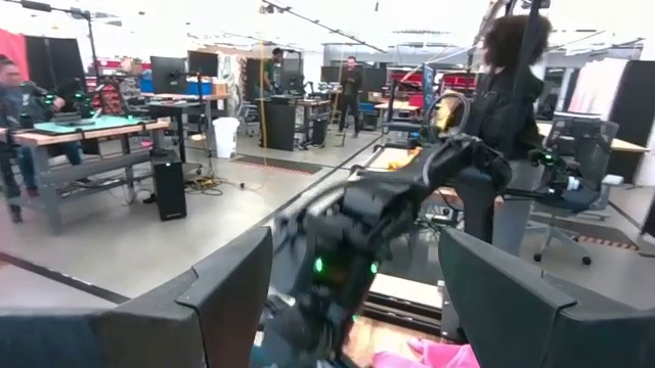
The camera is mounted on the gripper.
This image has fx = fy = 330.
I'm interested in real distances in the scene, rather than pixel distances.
Quick check: how far is the spot at pixel <238, 152> from the spot at pixel <63, 283>? Answer in a sentence.
Answer: The actual distance between the spot at pixel <238, 152> and the spot at pixel <63, 283> is close to 380 centimetres.
How far does the spot at pixel <504, 214> sit from the spot at pixel <399, 268>? Answer in a sentence.
Answer: The distance separating the spot at pixel <399, 268> and the spot at pixel <504, 214> is roughly 91 centimetres.
How far are the spot at pixel <333, 349> and the spot at pixel <225, 295> from each other? Answer in a sentence.
Answer: The spot at pixel <333, 349> and the spot at pixel <225, 295> are 31 centimetres apart.
Which one is farther, camera-wise: the spot at pixel <238, 152> or the spot at pixel <504, 214>? Answer in a sentence.
Answer: In this photo, of the spot at pixel <238, 152> and the spot at pixel <504, 214>, the more distant one is the spot at pixel <238, 152>.
